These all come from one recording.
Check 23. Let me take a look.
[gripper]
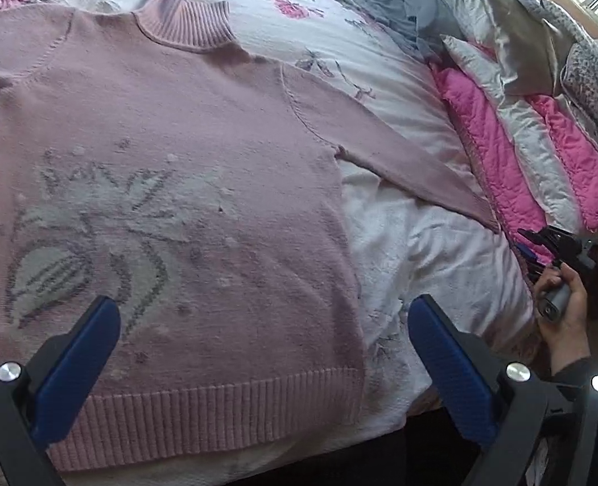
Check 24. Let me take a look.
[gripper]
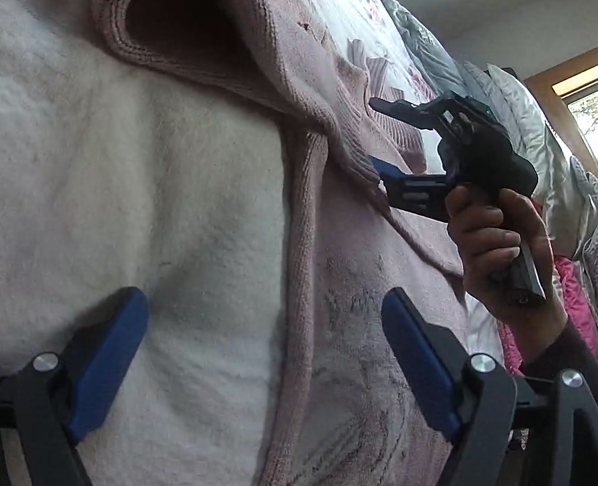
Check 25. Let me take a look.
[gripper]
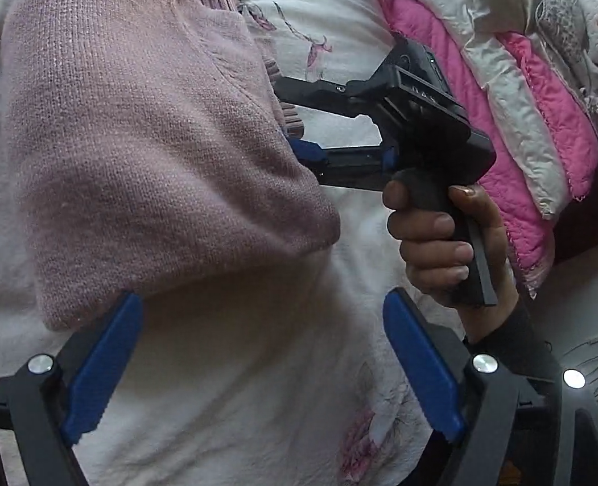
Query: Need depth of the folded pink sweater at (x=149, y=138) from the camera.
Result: 15.4 cm
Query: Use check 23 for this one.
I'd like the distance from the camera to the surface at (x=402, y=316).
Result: 48.2 cm
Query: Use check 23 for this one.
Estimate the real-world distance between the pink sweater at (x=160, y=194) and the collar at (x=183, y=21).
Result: 32.2 cm
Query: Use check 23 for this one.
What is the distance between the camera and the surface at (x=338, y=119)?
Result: 54.5 cm
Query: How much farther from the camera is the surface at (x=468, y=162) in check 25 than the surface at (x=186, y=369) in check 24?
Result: 13.0 cm
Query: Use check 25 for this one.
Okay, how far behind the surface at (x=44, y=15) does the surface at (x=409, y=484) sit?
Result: 25.5 cm
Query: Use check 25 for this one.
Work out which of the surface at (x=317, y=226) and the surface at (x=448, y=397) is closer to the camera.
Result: The surface at (x=448, y=397)
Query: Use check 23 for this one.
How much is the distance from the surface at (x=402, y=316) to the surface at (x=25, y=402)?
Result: 47.6 cm
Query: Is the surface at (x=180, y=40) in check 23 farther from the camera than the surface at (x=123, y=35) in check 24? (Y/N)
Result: Y
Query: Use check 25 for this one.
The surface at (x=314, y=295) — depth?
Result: 28.6 cm
